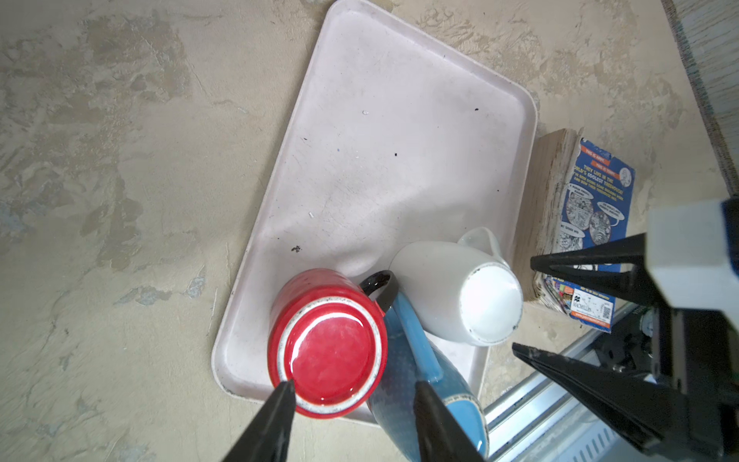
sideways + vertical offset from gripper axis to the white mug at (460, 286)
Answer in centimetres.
7cm right, 3cm down.
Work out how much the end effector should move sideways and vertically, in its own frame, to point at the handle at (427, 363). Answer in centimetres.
5cm right, 8cm down.
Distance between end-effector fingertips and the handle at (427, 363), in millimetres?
About 112mm.
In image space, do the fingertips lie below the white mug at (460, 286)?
Yes.
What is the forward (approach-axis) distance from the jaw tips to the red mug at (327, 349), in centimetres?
About 6cm.
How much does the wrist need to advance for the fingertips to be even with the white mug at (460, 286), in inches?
About 3in.
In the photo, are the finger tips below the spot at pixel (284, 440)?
No.
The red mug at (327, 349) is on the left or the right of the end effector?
Left.
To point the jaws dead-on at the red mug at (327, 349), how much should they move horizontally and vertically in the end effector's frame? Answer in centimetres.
2cm left, 6cm down.
